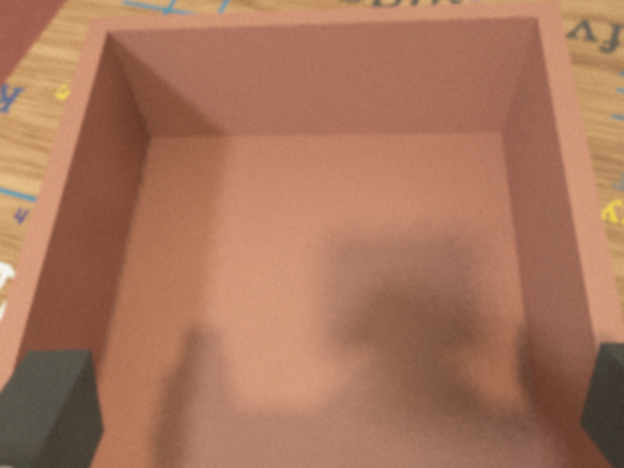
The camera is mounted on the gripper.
Q1. At what distance from the camera does the bin at 310,301 appear?
A: 0.233 m
B: 0.127 m
A1. A

Q2. What distance separates the spot at pixel 180,373 from the camera?
A: 0.218 m
B: 0.367 m
A2. A

Q3. which one closer to camera, the spot at pixel 62,267 or the spot at pixel 435,162?
A: the spot at pixel 62,267
B: the spot at pixel 435,162
A3. A

Q4. What is the depth value of the spot at pixel 551,397?
A: 0.191 m
B: 0.025 m
C: 0.097 m
D: 0.049 m
A4. A

Q5. Depth estimate for the spot at pixel 110,447, please.
A: 0.202 m
B: 0.749 m
C: 0.484 m
D: 0.313 m
A5. A

Q6. What is the depth value of the spot at pixel 244,60?
A: 0.086 m
B: 0.146 m
C: 0.427 m
D: 0.250 m
A6. D

Q7. Is the spot at pixel 78,152 more distant from the camera than 0.5 m?
A: Yes
B: No
A7. B

